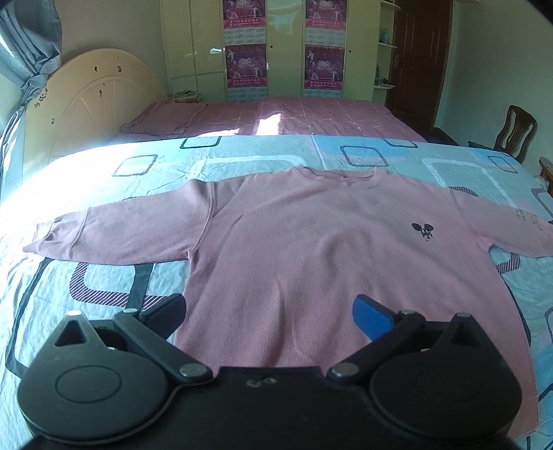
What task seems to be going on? Folding a long-sleeved top
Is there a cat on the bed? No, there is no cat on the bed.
Okay, the pink sweatshirt at 311,249 versus the cream headboard at 90,107: which one's closer to the camera? the pink sweatshirt
does pixel 346,58 sit closer to the lens than the patterned bedsheet at 103,277 does
Answer yes or no. no
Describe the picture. A pink long-sleeved top lies spread out on a bed with a light blue patterned sheet, with two black gripper jaws in front and cupboards and a wooden door behind.
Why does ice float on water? Ice floats because it is less dense than liquid water.
